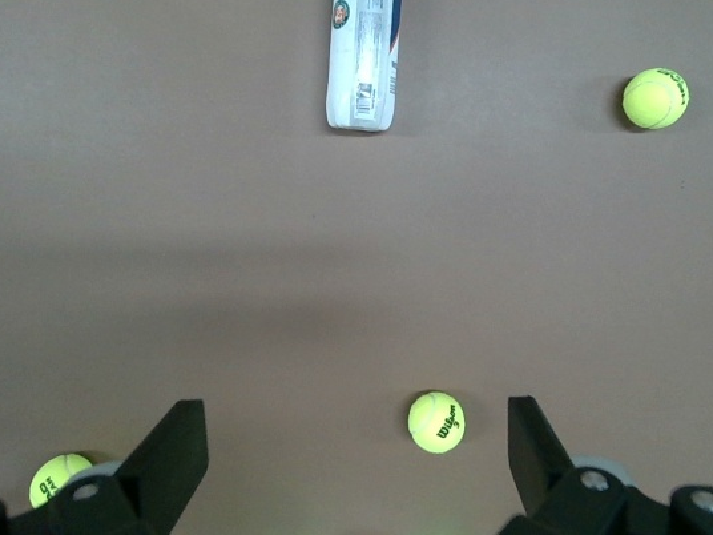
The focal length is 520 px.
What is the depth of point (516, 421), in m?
0.143
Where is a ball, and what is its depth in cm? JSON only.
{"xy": [436, 421], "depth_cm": 59.6}
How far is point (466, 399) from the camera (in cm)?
65.3
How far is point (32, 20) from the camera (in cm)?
59.4
